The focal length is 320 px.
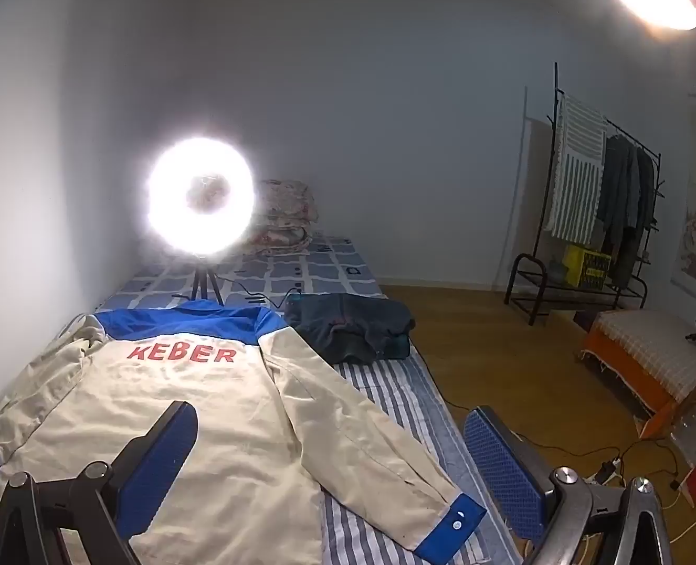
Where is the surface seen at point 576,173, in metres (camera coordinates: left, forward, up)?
(-1.576, 1.752, 0.771)

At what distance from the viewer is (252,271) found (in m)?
1.27

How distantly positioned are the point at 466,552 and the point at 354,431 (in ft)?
0.92

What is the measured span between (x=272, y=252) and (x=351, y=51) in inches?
54.51

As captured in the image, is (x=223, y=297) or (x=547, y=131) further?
(x=547, y=131)

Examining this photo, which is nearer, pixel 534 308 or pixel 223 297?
pixel 223 297

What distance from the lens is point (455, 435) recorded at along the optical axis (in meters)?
0.55

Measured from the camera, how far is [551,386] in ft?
4.25

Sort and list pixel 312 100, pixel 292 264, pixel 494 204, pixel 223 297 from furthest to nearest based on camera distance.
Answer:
pixel 494 204, pixel 312 100, pixel 292 264, pixel 223 297

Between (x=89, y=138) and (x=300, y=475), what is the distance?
1151 mm

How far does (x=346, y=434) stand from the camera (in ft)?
1.65

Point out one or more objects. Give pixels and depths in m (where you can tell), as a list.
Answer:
- orange stool [652, 359]
- folded dark garment [352, 333]: 0.743 m
- clothes rack [589, 217]: 1.880 m

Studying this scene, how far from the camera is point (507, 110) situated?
6.403 ft

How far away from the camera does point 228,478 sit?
1.297 feet

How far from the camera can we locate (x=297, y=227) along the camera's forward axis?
1475mm

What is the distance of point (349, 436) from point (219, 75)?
202.5 centimetres

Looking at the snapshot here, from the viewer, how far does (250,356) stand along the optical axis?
2.273ft

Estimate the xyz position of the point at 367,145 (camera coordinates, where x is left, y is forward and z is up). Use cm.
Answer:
(-13.1, 191.6, 85.5)
